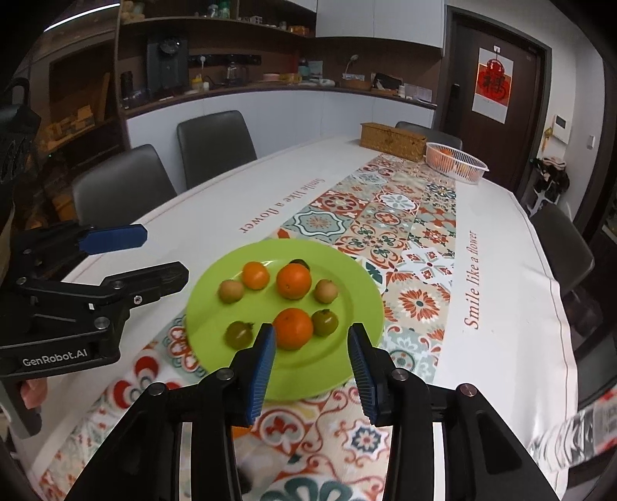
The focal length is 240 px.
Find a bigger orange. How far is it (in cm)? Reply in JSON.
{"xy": [292, 324], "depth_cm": 21.5}
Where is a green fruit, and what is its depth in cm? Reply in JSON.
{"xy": [324, 319], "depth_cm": 23.0}
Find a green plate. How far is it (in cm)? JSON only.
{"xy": [305, 373], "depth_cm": 20.2}
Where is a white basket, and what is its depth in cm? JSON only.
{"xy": [453, 162], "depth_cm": 65.4}
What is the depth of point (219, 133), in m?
0.913
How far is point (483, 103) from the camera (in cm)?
128.6
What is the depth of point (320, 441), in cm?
16.4
